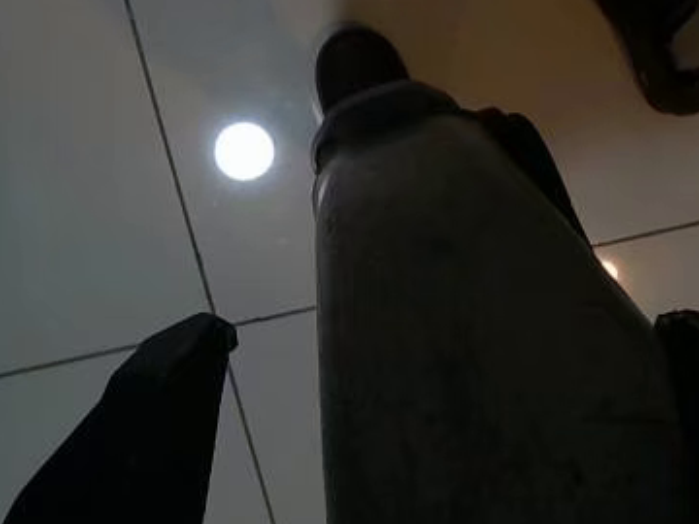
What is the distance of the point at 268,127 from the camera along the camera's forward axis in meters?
0.613

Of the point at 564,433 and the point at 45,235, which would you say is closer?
the point at 564,433

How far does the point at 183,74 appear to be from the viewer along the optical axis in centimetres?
59.4

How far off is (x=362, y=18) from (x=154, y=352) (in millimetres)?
528

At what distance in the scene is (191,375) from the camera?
0.096 meters

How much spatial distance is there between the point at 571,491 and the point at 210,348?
4.8cm

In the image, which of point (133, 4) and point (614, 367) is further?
point (133, 4)

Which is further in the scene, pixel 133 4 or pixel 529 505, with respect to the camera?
pixel 133 4

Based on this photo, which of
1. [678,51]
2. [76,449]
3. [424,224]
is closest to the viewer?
[76,449]

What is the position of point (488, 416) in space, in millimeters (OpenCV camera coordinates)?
(19, 21, 108)

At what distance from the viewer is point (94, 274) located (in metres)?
0.642

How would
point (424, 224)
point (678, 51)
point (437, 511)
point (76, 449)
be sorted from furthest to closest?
1. point (678, 51)
2. point (424, 224)
3. point (437, 511)
4. point (76, 449)

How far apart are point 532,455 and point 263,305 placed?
57.3cm

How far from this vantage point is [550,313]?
121mm

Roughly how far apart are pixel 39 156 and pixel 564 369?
1.885 ft

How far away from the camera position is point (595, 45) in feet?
1.966

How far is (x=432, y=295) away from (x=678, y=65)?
0.511 m

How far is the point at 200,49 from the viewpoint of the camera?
58.9 centimetres

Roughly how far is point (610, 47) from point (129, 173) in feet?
1.275

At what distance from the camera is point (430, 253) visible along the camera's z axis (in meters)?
0.145

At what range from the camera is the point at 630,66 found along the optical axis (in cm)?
60.4

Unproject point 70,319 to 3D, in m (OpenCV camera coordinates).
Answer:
(-0.227, 0.046, 0.653)

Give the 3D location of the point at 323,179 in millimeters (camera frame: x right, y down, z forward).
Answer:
(-8, -26, 249)
